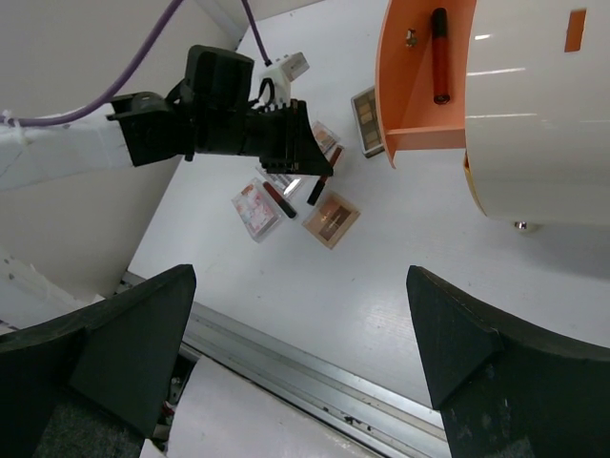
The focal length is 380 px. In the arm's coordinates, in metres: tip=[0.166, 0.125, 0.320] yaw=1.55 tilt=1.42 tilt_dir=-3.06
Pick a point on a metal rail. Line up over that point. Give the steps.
Metal rail: at (315, 382)
Where the gripper would land: (480, 372)
Error right in the picture ≈ -0.199 m
Error up in the picture ≈ 0.005 m (measured in the arm's xy plane; from this camera angle, the point appears below the landing spot)
Picture right, in the arm's axes = (cos(yaw), sin(yaw)) = (cos(1.55), sin(1.55)) = (0.021, 1.000)
Picture up, in the arm's axes = (-sin(yaw), cos(yaw)) = (-1.000, 0.021)
Move = error right × picture right + error up × picture up = -0.199 × (0.021, 1.000) + 0.005 × (-1.000, 0.021) = (-0.009, -0.199) m
Target = tip + move = (0.166, 0.125) + (-0.009, -0.199) = (0.157, -0.074) m
Length of the move = √((-0.009)² + (-0.199)²) = 0.199 m
Lined up already (within 0.02 m)? 0.199 ≥ 0.02, so no
